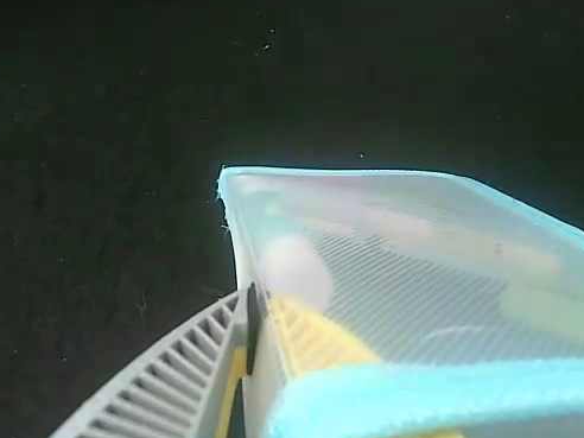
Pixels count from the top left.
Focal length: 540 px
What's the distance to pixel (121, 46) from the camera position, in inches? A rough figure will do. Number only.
13
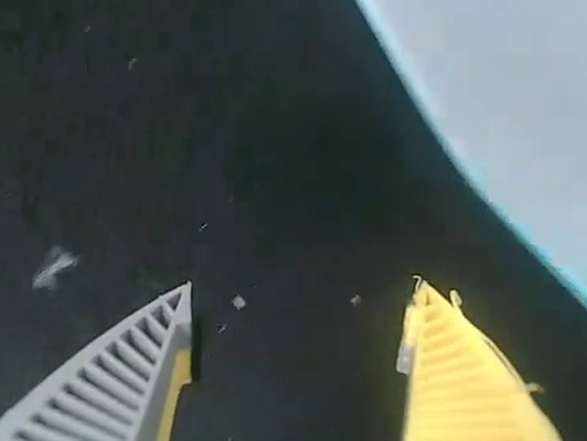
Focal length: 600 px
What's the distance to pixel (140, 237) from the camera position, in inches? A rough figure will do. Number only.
8
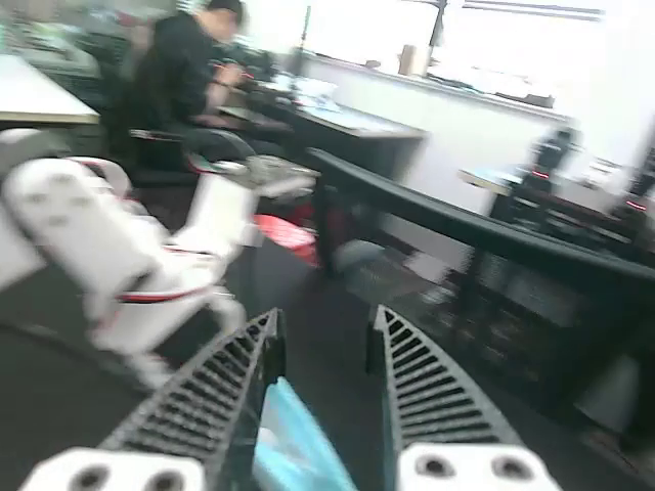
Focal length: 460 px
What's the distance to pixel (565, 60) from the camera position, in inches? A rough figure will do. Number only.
84
